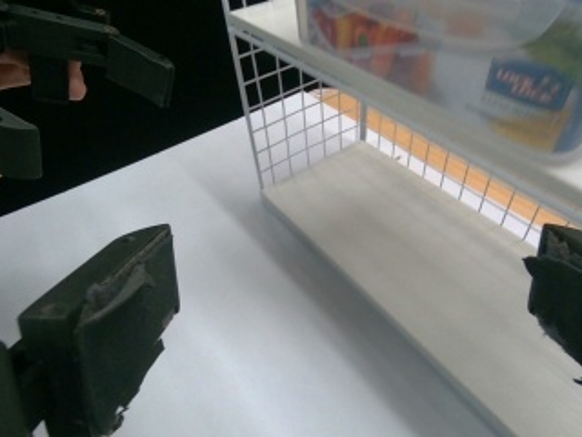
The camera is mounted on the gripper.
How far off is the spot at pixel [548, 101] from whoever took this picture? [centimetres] 13.9 cm.
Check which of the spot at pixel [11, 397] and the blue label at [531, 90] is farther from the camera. The blue label at [531, 90].
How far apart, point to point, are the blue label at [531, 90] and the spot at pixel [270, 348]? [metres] 0.267 m.
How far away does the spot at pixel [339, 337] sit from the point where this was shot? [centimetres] 32.9 cm.
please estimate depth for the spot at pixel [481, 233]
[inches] 14.5 in.
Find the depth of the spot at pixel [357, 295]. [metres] 0.355 m.
